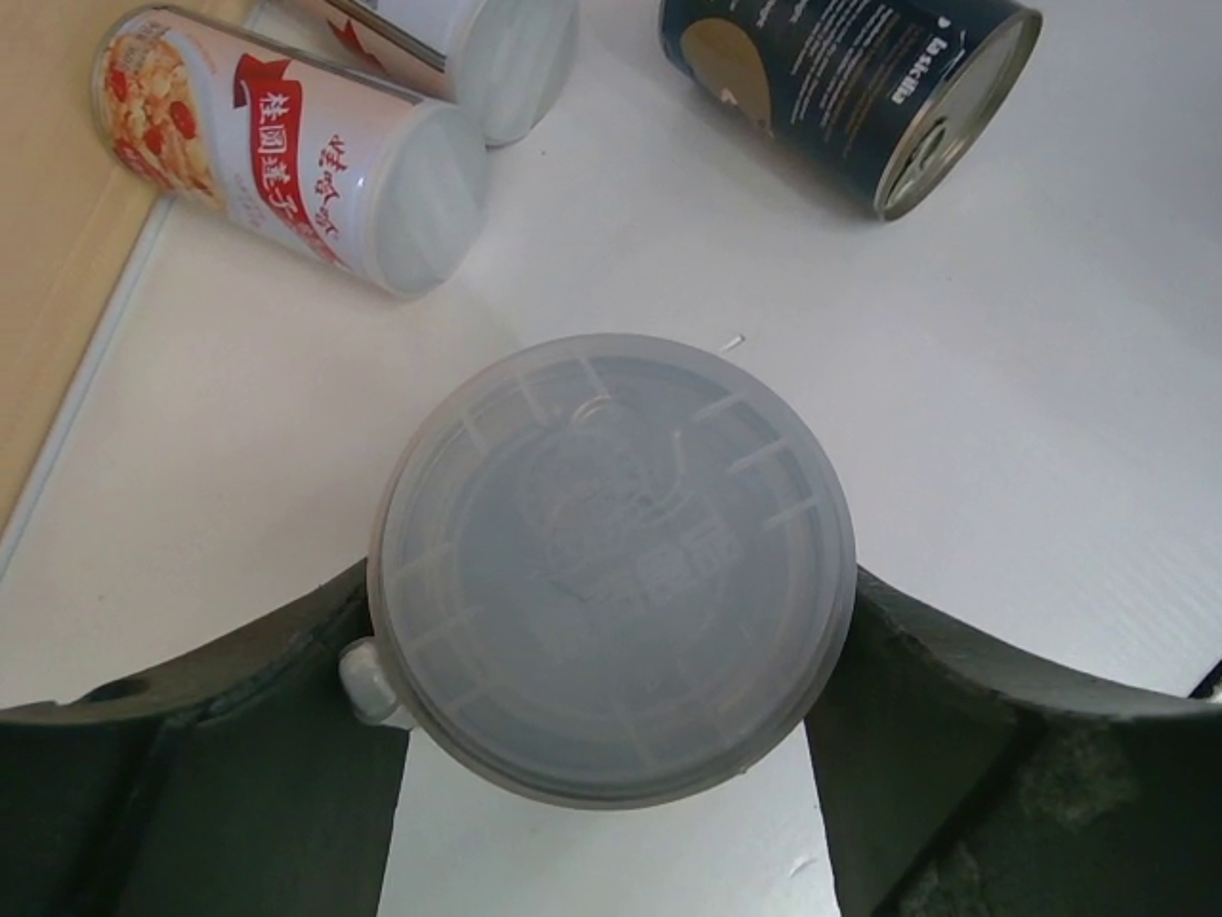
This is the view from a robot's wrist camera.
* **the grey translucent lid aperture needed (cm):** 6.5
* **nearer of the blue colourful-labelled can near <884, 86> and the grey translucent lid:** grey translucent lid
